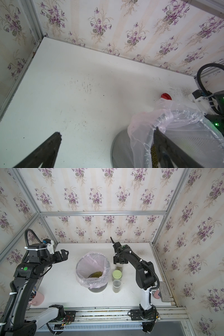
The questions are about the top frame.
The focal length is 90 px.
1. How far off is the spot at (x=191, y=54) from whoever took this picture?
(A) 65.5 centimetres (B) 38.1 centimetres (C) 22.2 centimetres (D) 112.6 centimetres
(A)
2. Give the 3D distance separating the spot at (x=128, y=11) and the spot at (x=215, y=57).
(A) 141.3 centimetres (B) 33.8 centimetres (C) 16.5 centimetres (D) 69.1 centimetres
(D)
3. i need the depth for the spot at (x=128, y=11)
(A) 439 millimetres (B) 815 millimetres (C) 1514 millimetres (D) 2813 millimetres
(A)
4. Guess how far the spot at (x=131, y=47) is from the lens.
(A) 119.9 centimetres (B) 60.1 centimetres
(B)
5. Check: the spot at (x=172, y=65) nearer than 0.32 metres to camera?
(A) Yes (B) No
(B)
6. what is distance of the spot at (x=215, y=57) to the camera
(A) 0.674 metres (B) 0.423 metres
(A)
